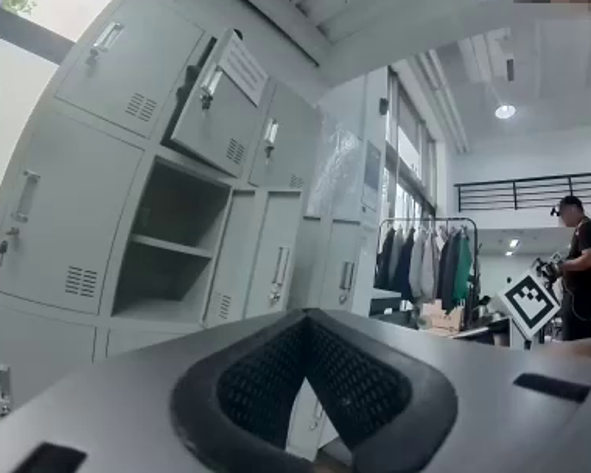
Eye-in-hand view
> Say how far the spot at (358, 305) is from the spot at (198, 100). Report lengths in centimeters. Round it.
~111 cm
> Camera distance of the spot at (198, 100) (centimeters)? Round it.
~53 cm
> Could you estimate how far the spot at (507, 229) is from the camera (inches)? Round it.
~175 in
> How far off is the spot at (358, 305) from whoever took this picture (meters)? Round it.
~1.17 m
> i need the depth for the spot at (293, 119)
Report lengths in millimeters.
~862 mm
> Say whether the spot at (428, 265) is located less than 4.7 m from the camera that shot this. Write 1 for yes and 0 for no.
1
